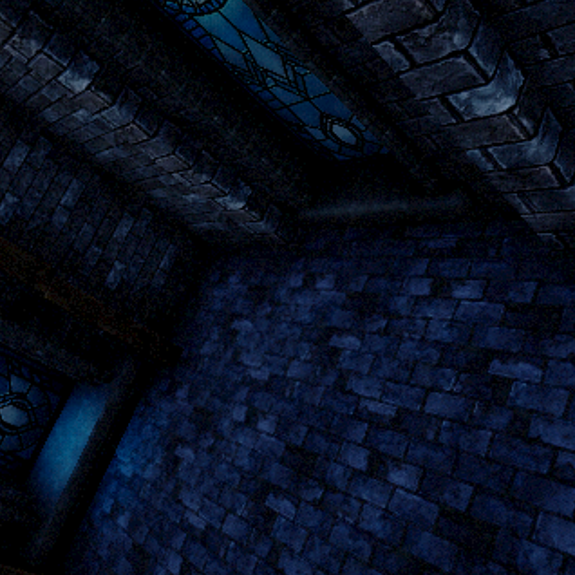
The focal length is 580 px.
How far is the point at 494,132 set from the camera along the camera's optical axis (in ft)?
11.6

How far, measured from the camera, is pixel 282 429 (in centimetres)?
532

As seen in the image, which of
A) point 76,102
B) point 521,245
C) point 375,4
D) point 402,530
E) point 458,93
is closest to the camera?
point 375,4

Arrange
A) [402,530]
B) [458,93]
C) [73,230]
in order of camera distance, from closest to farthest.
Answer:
[458,93]
[402,530]
[73,230]

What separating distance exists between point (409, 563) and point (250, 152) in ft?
11.0

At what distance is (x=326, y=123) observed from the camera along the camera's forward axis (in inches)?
194

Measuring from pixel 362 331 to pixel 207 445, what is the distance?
199cm

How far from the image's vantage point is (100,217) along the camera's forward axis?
6.60 m

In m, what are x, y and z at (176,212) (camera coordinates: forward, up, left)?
(6.96, 0.93, 1.41)

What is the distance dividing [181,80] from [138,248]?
286 cm

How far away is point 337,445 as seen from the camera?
4.86m

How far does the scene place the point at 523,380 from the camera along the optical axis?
418 cm

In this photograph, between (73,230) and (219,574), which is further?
(73,230)

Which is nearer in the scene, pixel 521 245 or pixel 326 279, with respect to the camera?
pixel 521 245

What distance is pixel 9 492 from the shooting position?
5.99 m

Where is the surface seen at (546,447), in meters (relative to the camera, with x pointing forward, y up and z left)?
(3.88, -0.96, -1.52)

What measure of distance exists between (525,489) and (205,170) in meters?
3.65

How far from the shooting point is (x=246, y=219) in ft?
20.1

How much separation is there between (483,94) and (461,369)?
2.04 m

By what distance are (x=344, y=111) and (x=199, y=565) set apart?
13.4 ft

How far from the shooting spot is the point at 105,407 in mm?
6379

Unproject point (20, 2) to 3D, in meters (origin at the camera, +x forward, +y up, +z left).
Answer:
(4.28, 2.30, 2.15)
